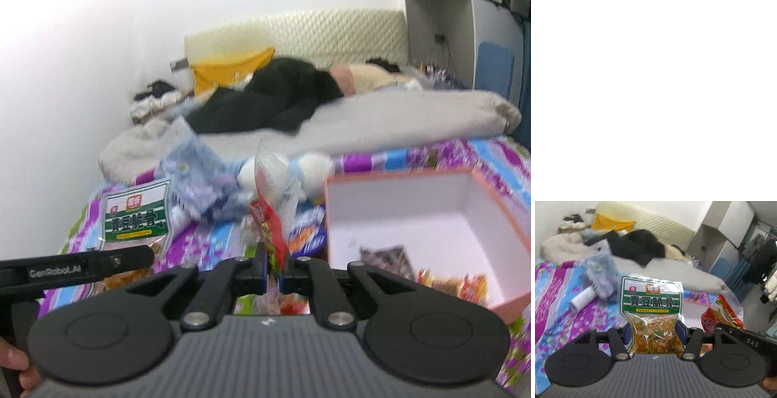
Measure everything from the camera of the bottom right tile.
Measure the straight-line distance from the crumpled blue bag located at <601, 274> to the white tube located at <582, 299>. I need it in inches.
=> Just about 6.2 inches.
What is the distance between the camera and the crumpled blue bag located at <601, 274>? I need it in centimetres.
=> It's about 47.4 centimetres away.
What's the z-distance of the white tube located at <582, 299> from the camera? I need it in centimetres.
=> It's roughly 37.7 centimetres from the lens.
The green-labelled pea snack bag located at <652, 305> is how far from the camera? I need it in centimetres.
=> Estimated at 16.0 centimetres.
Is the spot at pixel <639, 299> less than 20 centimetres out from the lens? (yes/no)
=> Yes
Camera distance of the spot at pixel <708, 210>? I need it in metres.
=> Approximately 1.554 metres.
